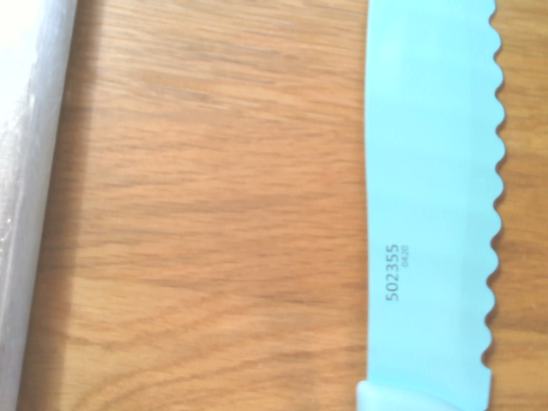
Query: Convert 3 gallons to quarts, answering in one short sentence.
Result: 3 gallons is equal to 12 quarts.
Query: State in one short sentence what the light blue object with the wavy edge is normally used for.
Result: It looks like a serrated knife, which is normally used for cutting food such as bread.
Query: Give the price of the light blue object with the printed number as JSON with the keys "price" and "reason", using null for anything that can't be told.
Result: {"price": null, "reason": "The photo doesn't show what the object costs."}
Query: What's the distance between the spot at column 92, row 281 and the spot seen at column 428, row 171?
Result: 4.0 in.
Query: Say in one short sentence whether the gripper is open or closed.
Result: I can't tell whether the gripper is open or closed, because its fingers aren't clearly visible in the photo.
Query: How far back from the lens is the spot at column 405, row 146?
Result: 6.0 in.
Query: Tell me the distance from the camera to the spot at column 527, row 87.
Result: 6.1 in.
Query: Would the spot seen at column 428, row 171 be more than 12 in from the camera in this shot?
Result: No.
